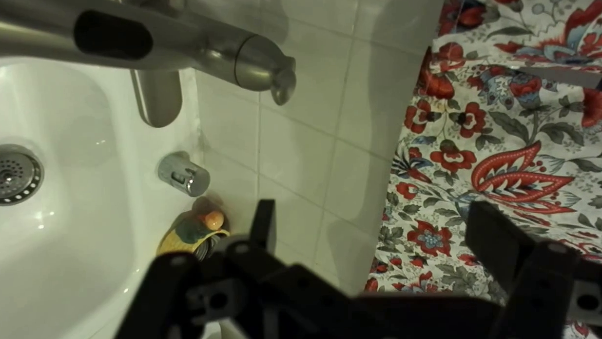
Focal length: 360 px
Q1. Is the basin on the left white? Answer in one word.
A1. Yes

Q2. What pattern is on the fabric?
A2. It has a floral pattern with red flowers, some blue and dark leaves on a white background.

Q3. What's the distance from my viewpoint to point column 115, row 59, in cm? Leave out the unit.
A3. 17.8

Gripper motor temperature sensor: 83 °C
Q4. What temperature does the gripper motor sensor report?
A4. 83 °C

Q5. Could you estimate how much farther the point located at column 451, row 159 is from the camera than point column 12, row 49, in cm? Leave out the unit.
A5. 10.1

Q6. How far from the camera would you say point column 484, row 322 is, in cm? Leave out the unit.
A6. 8.5

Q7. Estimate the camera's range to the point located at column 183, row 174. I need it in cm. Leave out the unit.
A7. 48.3

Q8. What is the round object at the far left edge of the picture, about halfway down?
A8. A drain strainer

